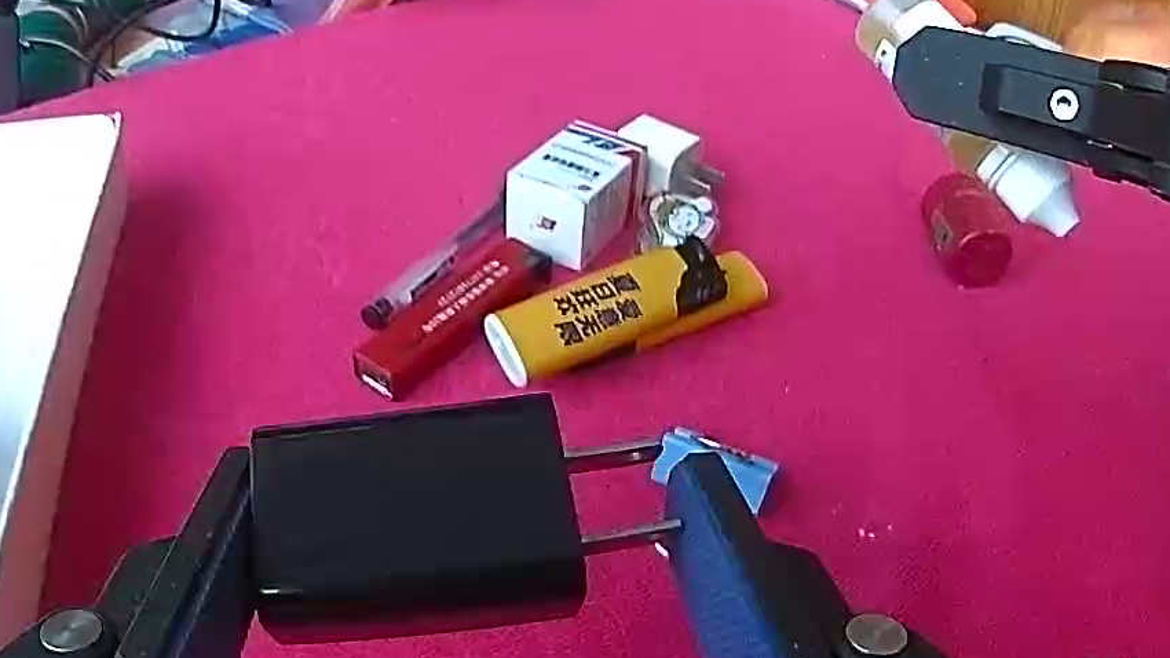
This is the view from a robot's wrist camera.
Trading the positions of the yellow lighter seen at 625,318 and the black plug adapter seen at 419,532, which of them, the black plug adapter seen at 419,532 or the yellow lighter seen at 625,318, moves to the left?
The yellow lighter
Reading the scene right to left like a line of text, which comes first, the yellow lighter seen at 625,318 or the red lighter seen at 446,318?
The yellow lighter
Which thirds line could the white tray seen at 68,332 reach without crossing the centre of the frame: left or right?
Left
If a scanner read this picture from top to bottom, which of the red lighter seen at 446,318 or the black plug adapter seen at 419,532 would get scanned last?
The black plug adapter
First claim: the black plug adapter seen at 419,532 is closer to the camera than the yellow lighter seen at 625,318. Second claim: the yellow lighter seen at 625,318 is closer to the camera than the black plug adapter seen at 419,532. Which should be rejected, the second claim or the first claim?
The second claim
